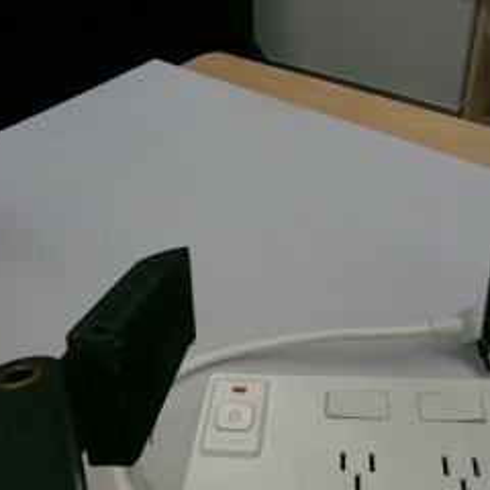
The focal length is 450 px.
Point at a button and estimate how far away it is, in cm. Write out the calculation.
Position in the image: (444, 407)
Opposite edges: (419, 407), (482, 407)
Apparent span = 482 − 419 = 63 px
True span ≈ 2.9 cm
Distance from the camera = focal length × true span / apparent span = 450 × 2.9 / 63 = 20.7 cm
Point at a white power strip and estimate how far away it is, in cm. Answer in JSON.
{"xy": [301, 433], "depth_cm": 20.4}
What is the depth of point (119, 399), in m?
0.068
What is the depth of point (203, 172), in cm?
40.7
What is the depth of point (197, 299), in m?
0.300
